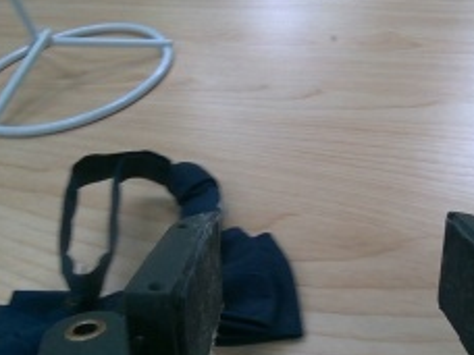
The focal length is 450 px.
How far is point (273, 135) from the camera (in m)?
0.23
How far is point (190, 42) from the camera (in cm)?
31.9
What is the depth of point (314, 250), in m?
0.18
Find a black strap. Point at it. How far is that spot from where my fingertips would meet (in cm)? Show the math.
Where the fingertips would meet: at (332, 250), depth: about 11.2 cm
Black strap: at (117, 167), depth: about 19.8 cm
Ahead = object depth - fingertip depth = 19.8 - 11.2 = 8.6 cm
Right of the fingertips: about -8.7 cm
Down from the fingertips: about -3.1 cm
Total distance = sqrt(ahead^2 + right^2 + down^2) = sqrt(8.6^2 + (-8.7)^2 + (-3.1)^2) = 12.6 cm
